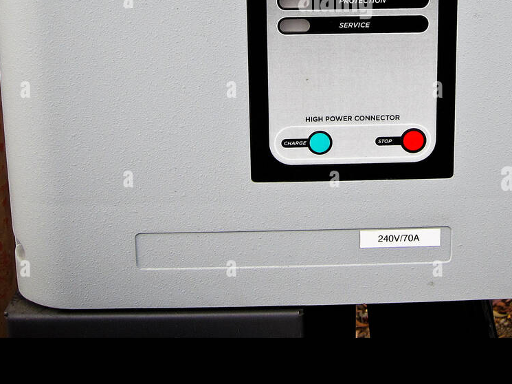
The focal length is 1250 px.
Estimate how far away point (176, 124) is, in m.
0.84
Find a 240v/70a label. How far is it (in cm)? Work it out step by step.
Position in the image: (401, 237)
Edges: (361, 238), (440, 236)
Apparent size = sqrt((440 - 361)^2 + (238 - 236)^2) = 79 px
Real size: about 5.5 cm
Distance from the camera = focal length * real size / apparent size = 1250 * 5.5 / 79 = 87.0 cm
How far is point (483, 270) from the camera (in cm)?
87.1
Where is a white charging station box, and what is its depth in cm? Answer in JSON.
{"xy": [289, 30], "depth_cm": 83.9}
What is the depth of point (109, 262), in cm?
85.7
